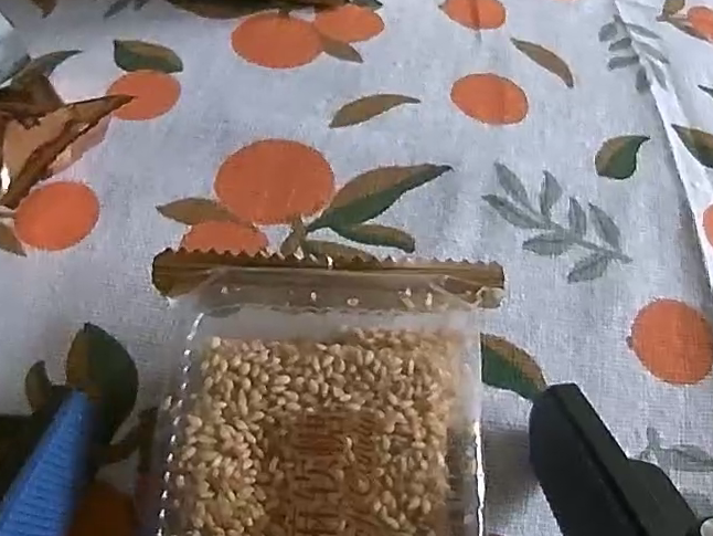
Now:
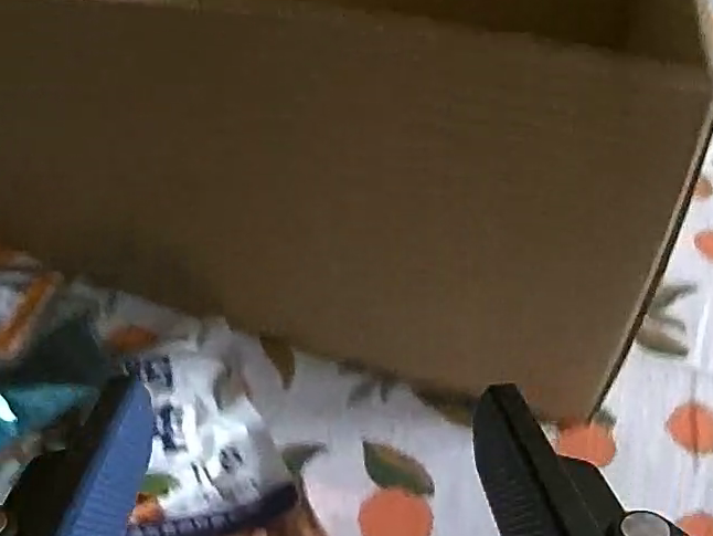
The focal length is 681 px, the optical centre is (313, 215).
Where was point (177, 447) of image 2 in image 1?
out of view
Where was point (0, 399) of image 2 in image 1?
out of view
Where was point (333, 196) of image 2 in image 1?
out of view
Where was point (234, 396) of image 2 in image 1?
out of view
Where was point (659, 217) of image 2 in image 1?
out of view
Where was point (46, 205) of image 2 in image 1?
out of view
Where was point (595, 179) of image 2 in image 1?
out of view
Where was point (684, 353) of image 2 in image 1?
out of view
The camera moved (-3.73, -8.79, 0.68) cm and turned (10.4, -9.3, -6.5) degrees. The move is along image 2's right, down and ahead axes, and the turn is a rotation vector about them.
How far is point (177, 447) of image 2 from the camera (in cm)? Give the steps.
In image 1: out of view, so can't triangulate
Estimated depth ≈ 17.9 cm
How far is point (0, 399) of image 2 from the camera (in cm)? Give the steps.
In image 1: out of view, so can't triangulate
Estimated depth ≈ 18.8 cm
